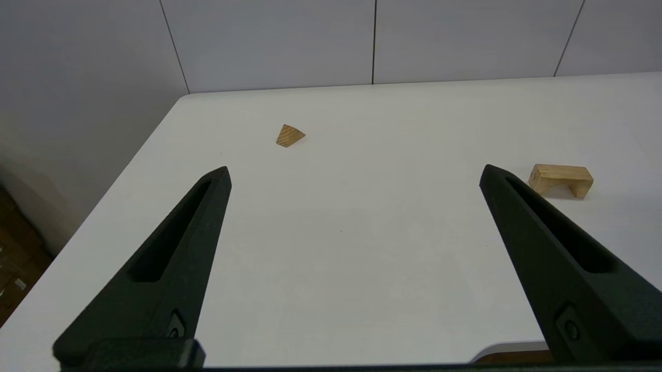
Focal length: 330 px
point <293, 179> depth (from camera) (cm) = 46.7
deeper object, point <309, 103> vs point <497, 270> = point <309, 103>
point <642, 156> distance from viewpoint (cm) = 48.8
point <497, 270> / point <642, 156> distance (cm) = 34.8
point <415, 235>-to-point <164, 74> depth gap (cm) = 31.2
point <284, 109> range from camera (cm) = 63.2
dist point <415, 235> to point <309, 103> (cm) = 37.9
